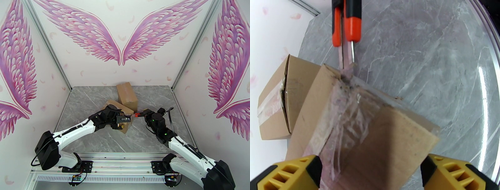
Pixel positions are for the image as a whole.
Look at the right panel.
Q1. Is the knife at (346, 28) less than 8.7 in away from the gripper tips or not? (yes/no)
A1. yes

